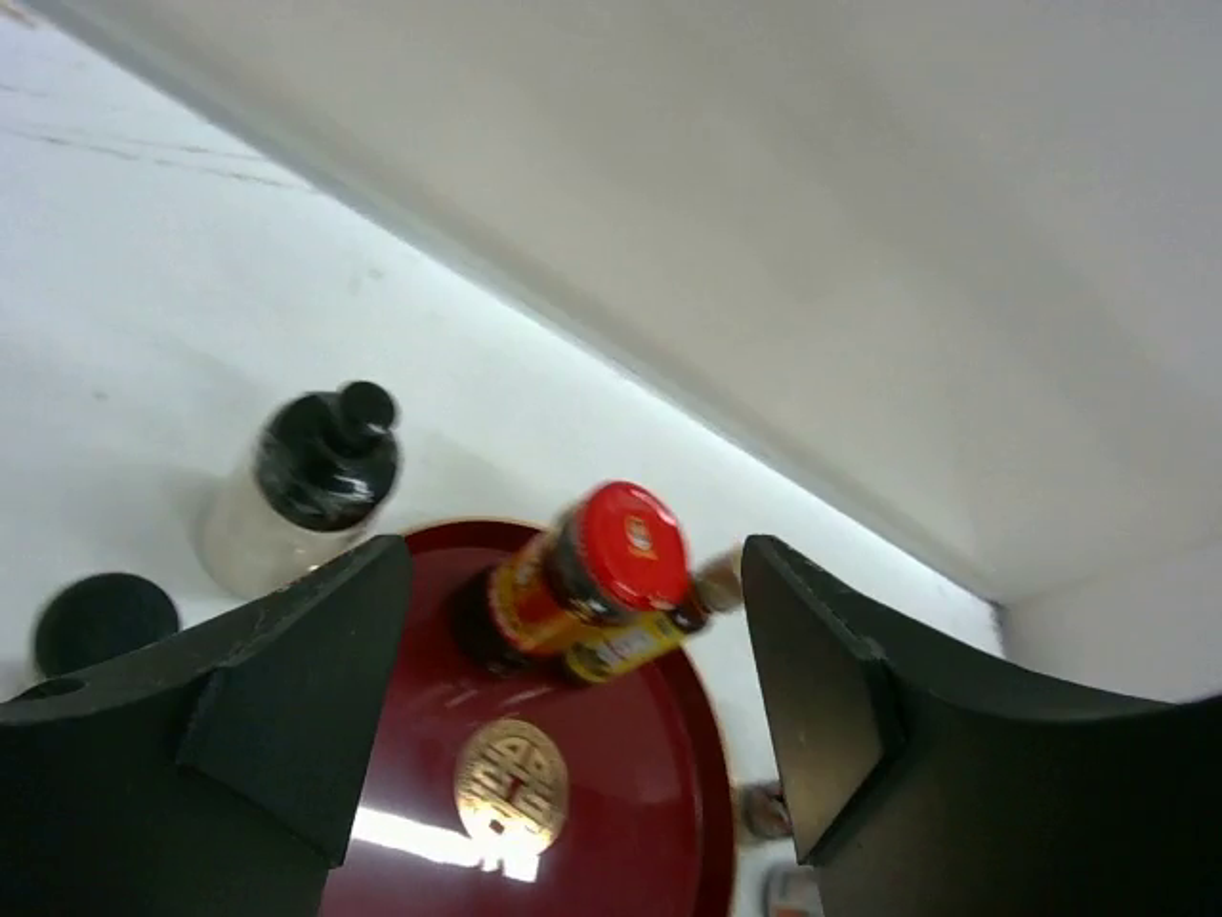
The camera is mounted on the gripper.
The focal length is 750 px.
(1) I need the width of the red-capped dark jar.
Solution: About 0.058 meters.
(2) The round red tray or the red-capped dark jar: which one is nearer the camera?
Solution: The red-capped dark jar is closer to the camera.
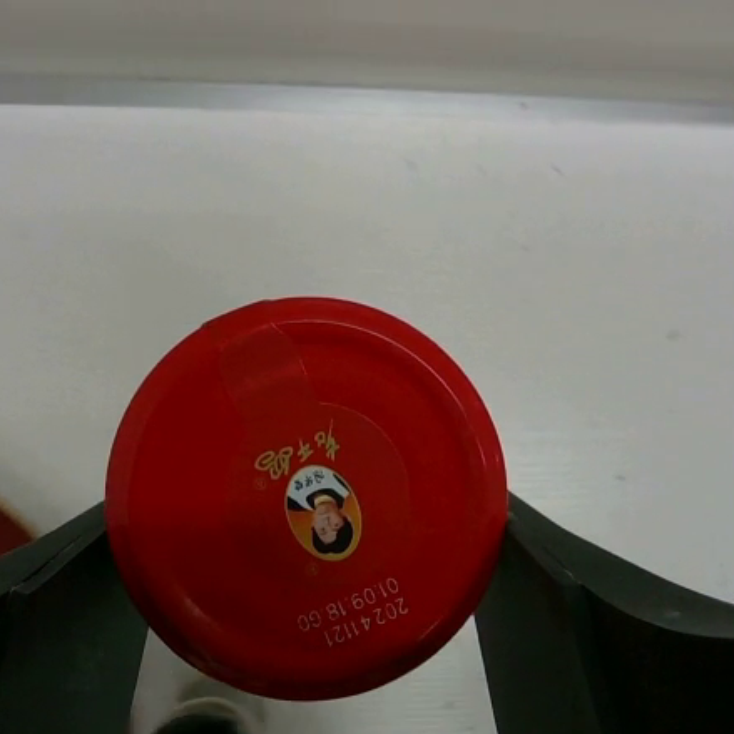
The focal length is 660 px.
(3) I need the width of the red-capped jar.
Solution: About 0.066 meters.
